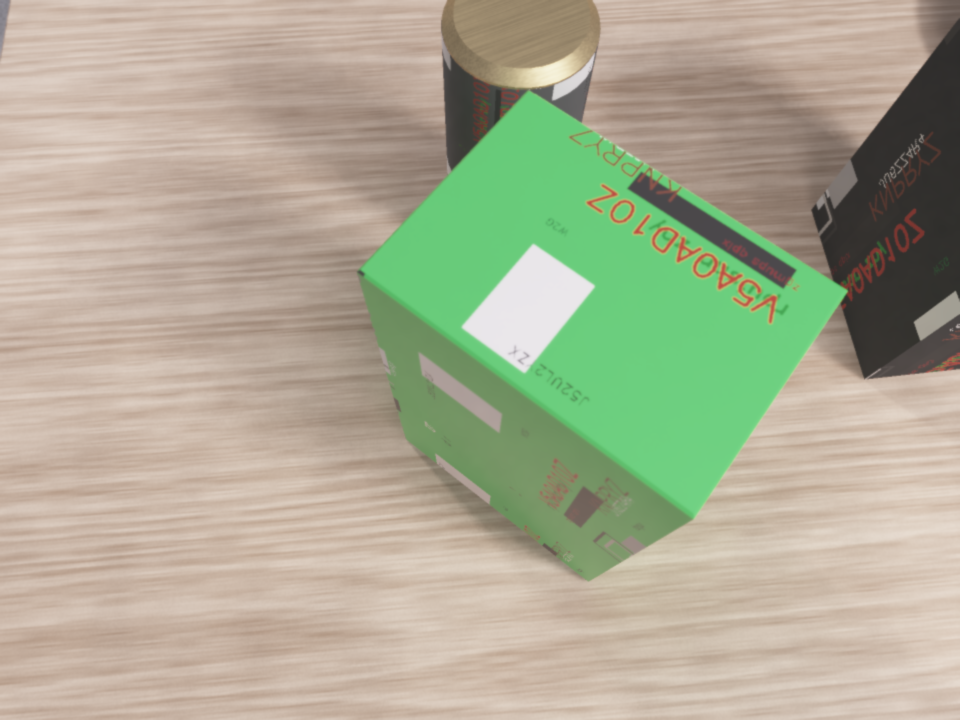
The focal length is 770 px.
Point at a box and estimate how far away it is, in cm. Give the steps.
Location: (584, 335)
Edges: (402, 223), (739, 450)
Apparent size = sqrt((739 - 402)^2 + (450 - 223)^2) = 406 px
True size: about 9.7 cm
Distance = focal length * true size / apparent size = 770 * 9.7 / 406 = 18.4 cm
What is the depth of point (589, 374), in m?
0.179
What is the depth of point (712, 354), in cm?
18.1
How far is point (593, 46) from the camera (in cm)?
25.0
